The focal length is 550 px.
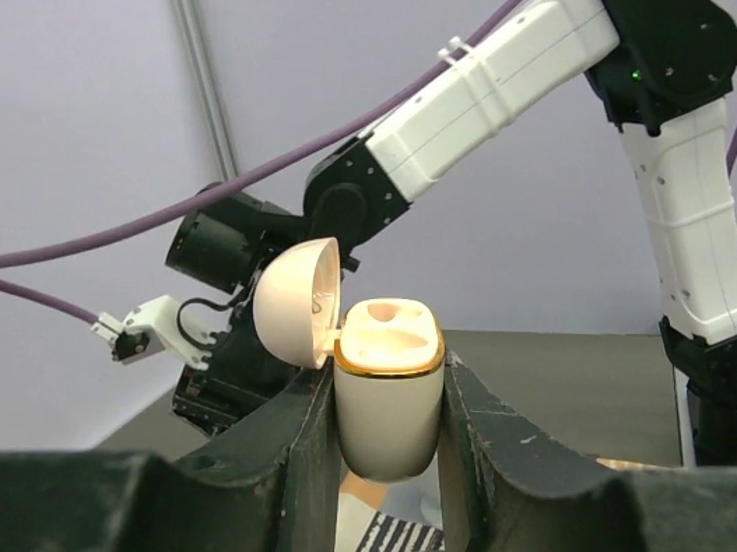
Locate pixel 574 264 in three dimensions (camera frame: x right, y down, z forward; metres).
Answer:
(0.312, -0.017, 0.818)

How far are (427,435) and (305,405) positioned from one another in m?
0.03

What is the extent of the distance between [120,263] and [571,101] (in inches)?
27.09

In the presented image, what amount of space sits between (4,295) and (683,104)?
2.432 feet

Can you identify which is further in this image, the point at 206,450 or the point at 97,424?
the point at 97,424

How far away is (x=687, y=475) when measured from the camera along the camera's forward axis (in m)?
0.03

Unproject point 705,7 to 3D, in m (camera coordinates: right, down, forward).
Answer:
(0.215, -0.171, 0.341)

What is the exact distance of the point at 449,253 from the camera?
0.90m

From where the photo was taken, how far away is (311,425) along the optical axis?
0.300 ft

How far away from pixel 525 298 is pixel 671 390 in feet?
0.93

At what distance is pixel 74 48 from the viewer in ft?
2.51

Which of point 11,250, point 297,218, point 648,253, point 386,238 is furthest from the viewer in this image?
point 386,238

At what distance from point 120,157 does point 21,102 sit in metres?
0.15

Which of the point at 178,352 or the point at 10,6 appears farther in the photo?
the point at 10,6

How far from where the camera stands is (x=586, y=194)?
30.53 inches

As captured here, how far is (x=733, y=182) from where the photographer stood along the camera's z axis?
27.24 inches

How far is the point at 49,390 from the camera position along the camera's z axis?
2.363ft

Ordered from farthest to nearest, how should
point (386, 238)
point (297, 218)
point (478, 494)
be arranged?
point (386, 238) > point (297, 218) > point (478, 494)

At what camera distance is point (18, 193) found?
69.3 centimetres

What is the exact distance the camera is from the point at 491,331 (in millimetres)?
848

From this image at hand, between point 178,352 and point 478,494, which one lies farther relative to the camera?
point 178,352

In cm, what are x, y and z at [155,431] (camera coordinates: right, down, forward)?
(-29.3, 21.4, 75.5)

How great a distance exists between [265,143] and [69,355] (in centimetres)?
46.7
